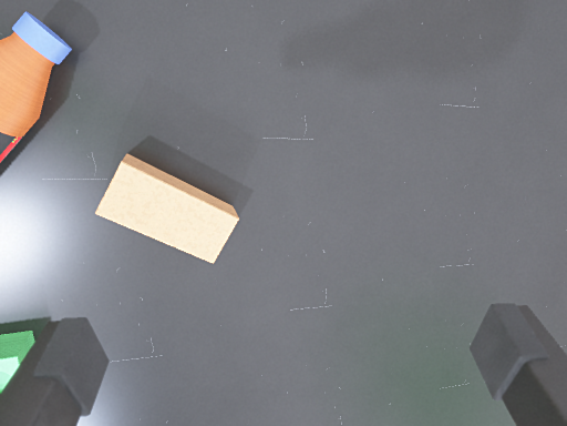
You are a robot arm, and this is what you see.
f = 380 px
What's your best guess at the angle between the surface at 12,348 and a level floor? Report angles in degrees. 90°
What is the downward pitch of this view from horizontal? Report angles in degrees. 66°
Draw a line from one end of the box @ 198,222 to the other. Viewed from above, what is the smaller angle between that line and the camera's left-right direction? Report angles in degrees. 32°
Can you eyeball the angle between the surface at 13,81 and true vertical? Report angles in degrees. 60°
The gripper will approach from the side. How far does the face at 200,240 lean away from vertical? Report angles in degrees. 90°
